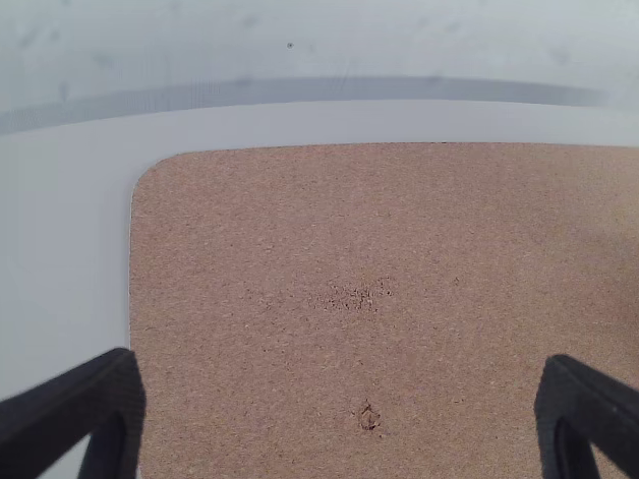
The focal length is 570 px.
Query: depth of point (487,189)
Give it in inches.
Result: 14.8
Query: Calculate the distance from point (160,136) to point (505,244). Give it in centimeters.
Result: 24.4
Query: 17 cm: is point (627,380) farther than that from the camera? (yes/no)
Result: Yes
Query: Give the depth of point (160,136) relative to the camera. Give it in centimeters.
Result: 37.0
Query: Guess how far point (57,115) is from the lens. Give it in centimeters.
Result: 68.2
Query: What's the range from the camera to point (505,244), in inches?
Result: 13.8
